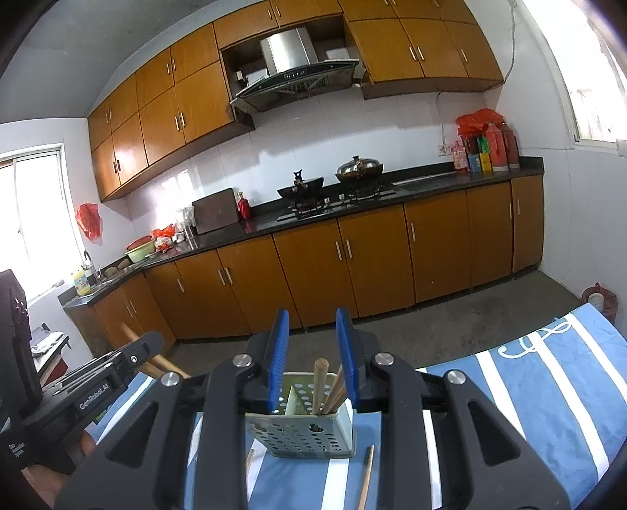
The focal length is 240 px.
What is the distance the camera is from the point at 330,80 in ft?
4.34

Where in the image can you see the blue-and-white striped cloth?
(528, 392)

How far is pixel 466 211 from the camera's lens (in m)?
1.21

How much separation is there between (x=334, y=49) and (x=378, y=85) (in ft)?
2.00

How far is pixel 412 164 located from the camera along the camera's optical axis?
1666 millimetres

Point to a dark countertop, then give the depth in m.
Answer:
(431, 186), 1.283 m

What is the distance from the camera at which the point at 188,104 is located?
50.87 inches

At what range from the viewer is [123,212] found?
1945mm

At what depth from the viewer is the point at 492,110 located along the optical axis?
4.320 ft

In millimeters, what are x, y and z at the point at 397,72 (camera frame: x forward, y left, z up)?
(1136, -543, 1165)

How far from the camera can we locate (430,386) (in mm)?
69

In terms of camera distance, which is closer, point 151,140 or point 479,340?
point 479,340

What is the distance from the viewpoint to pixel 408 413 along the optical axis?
54 mm

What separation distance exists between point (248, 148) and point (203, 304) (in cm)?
124.4

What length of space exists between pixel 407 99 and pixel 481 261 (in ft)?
4.34

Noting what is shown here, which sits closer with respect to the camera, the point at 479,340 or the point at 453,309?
the point at 479,340

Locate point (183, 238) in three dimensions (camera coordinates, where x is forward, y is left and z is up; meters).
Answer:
(1.940, 1.161, 0.158)

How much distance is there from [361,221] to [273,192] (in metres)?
0.85

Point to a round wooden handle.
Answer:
(319, 383)

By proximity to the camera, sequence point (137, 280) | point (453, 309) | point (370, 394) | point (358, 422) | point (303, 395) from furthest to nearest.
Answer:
point (137, 280) → point (453, 309) → point (358, 422) → point (303, 395) → point (370, 394)
